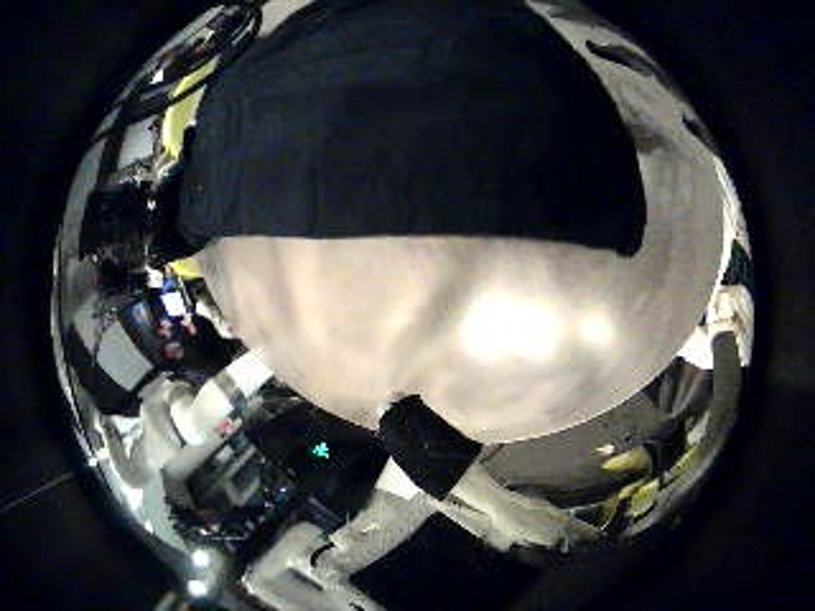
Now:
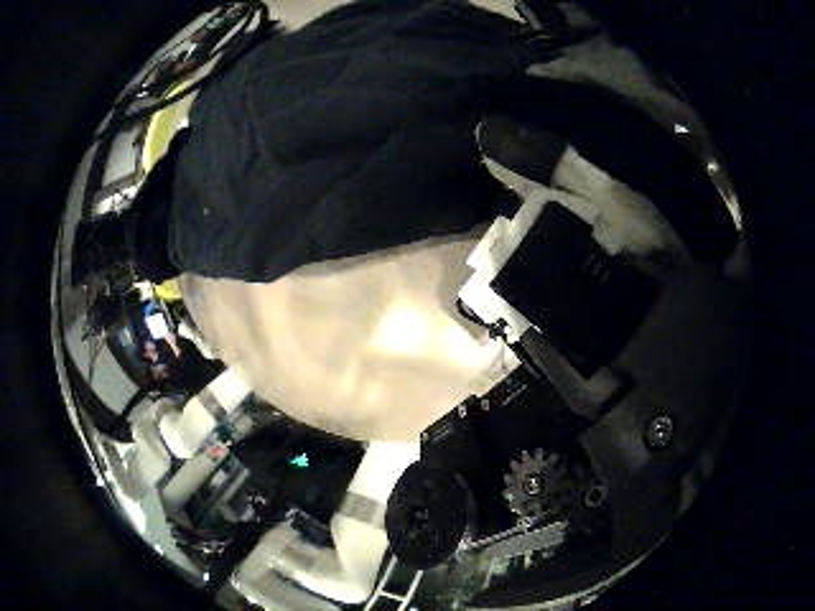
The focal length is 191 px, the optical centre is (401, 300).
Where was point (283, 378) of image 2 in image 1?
[319, 368]
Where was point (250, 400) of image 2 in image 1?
[270, 385]
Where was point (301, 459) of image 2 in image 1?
[321, 449]
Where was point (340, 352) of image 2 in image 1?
[406, 346]
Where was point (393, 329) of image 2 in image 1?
[488, 323]
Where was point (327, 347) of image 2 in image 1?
[389, 339]
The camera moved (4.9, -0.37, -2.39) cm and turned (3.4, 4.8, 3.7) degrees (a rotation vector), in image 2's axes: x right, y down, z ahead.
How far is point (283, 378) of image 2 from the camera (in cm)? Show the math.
In image 1: (319, 368)
Lens distortion: too large to triangulate
Depth ≈ 22.5 cm
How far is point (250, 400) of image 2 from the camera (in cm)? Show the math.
In image 1: (270, 385)
Lens distortion: too large to triangulate
Depth ≈ 46.0 cm
